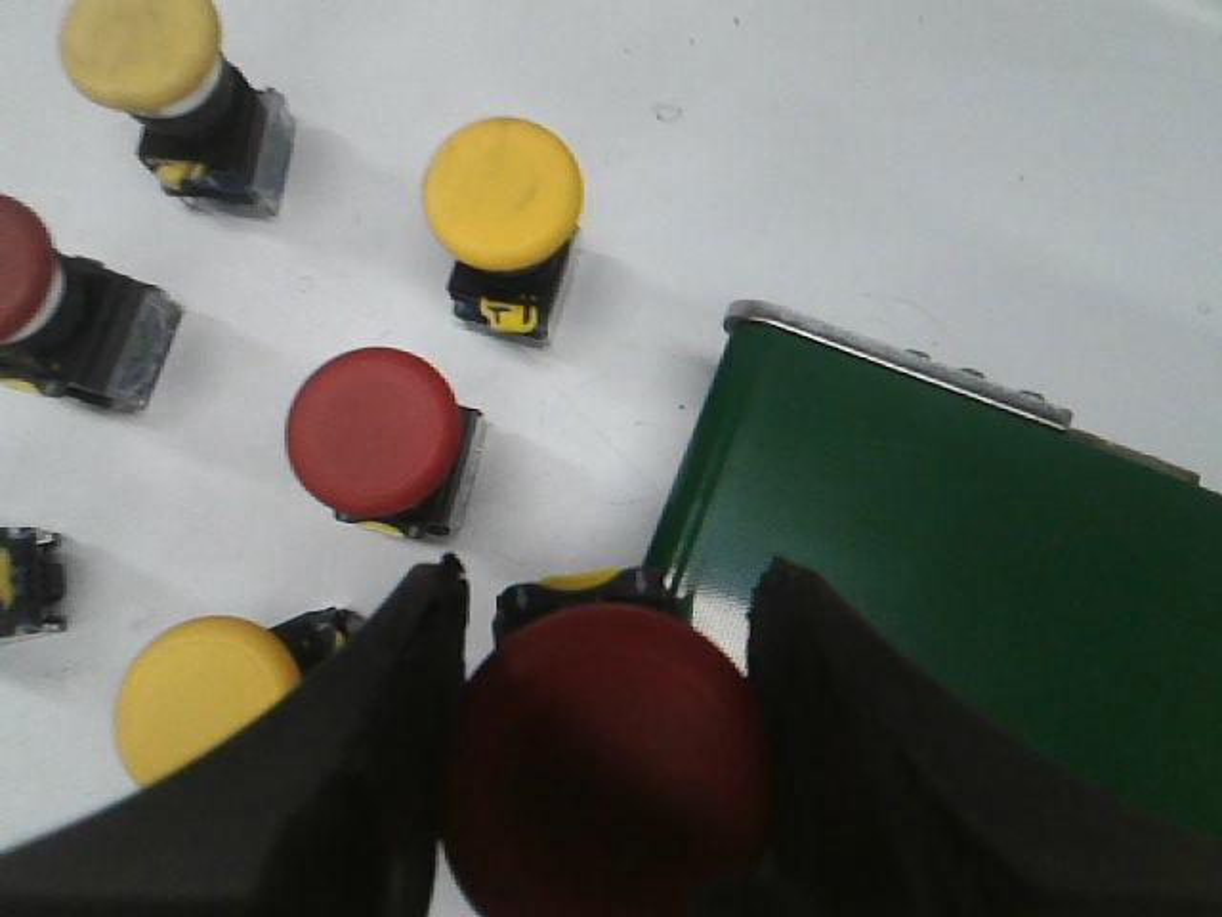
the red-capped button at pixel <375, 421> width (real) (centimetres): 4
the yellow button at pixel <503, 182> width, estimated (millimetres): 38
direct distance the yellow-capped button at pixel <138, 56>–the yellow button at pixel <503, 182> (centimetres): 9
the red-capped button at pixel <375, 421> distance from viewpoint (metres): 0.21
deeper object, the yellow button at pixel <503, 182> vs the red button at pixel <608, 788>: yellow button
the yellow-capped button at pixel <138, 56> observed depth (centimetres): 22
